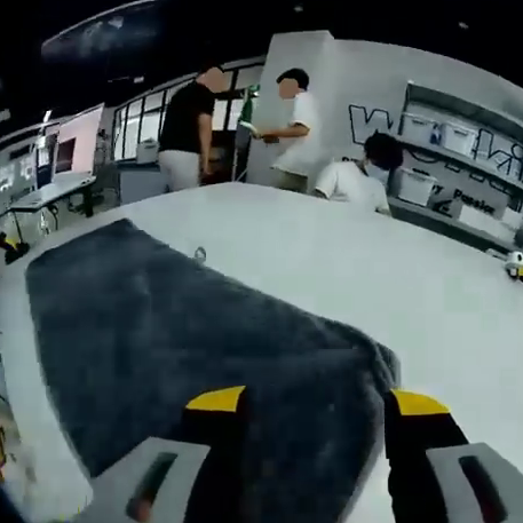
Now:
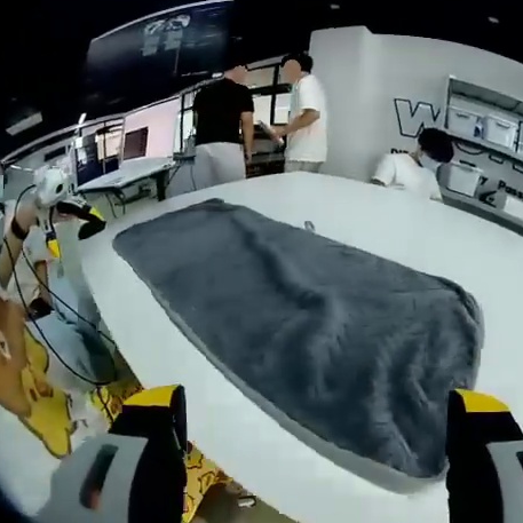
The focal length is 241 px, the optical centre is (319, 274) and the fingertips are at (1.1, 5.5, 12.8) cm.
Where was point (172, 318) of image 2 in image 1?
[44, 375]
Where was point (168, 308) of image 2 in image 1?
[41, 364]
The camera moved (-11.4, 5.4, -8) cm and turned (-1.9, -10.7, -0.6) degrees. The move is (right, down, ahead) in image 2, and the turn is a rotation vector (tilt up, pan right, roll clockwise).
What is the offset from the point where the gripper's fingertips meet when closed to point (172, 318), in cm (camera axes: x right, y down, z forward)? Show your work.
In image 1: (44, 375)
Lens distortion: too large to triangulate
Depth by eye ≈ 25.0 cm
Right of the camera ≈ -17.9 cm
Down from the camera ≈ 5.4 cm
From the fingertips = (right, down, depth) - fingertips = (-17.9, 5.4, 25.0) - (1.1, 5.5, 12.8) = (-19.0, -0.1, 12.2) cm
Is that point where the fingertips would close? no
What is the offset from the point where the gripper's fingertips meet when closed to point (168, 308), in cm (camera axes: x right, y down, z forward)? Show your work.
In image 1: (41, 364)
Lens distortion: too large to triangulate
Depth by eye ≈ 25.9 cm
Right of the camera ≈ -19.0 cm
Down from the camera ≈ 4.3 cm
From the fingertips = (right, down, depth) - fingertips = (-19.0, 4.3, 25.9) - (1.1, 5.5, 12.8) = (-20.1, -1.2, 13.1) cm
Is that point where the fingertips would close? no
